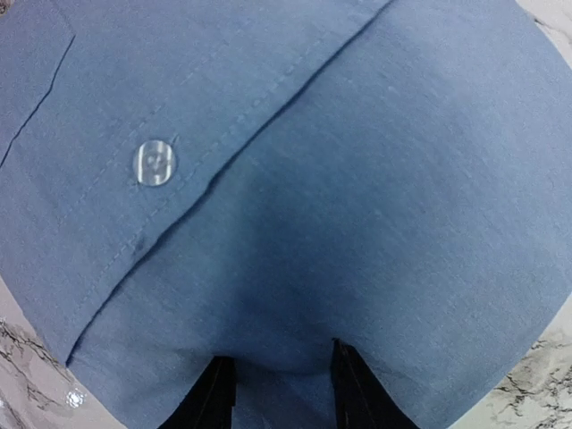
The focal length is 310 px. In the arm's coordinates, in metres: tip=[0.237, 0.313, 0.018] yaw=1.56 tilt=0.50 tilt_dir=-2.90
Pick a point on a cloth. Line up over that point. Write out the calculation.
Cloth: pixel (366, 194)
Spot straight below the gripper: (284, 360)
Error right in the picture ≈ 0.027 m
Error up in the picture ≈ 0.057 m
Picture right, in the arm's axes = (cos(yaw), sin(yaw)) = (cos(1.56), sin(1.56)) = (0.011, 1.000)
Picture up, in the arm's axes = (-sin(yaw), cos(yaw)) = (-1.000, 0.011)
Move = error right * picture right + error up * picture up = 0.027 * (0.011, 1.000) + 0.057 * (-1.000, 0.011) = (-0.057, 0.028) m
Goal = tip + move = (0.237, 0.313) + (-0.057, 0.028) = (0.180, 0.341) m
Distance to move = sqrt((-0.057)^2 + 0.028^2) = 0.064 m
Already lined up (within 0.02 m)? 0.064 >= 0.02, so no
